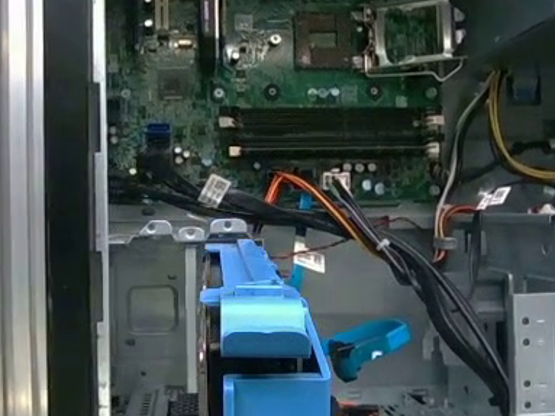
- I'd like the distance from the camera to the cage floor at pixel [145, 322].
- 0.417 meters
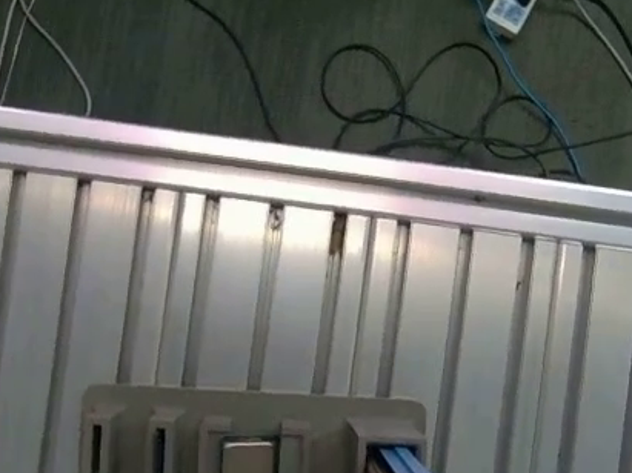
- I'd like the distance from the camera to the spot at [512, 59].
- 1.292 meters
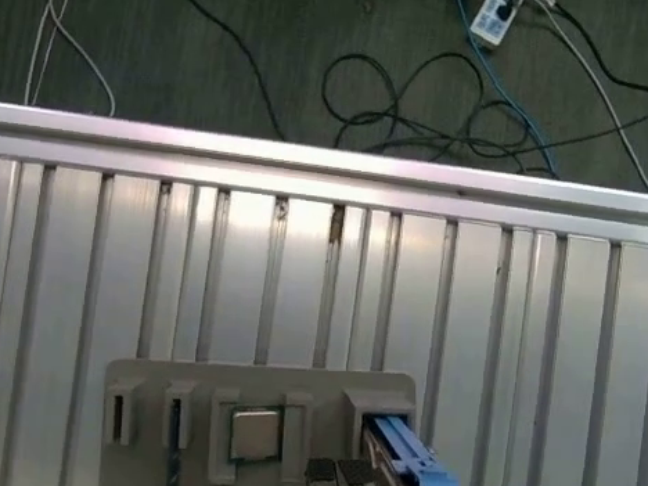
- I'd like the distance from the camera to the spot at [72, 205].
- 0.368 meters
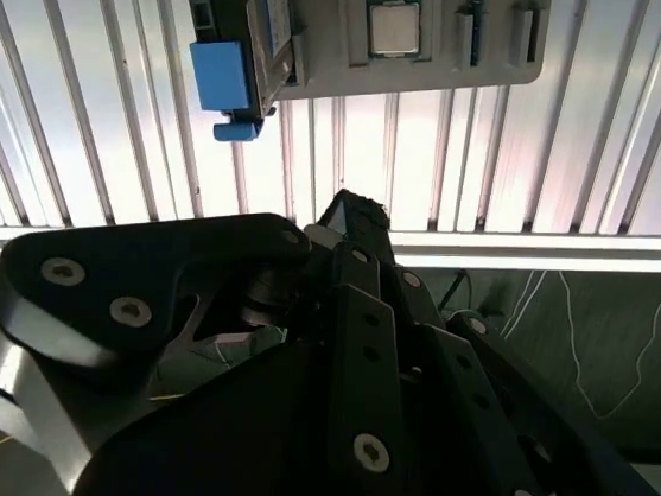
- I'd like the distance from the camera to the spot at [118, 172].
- 0.387 meters
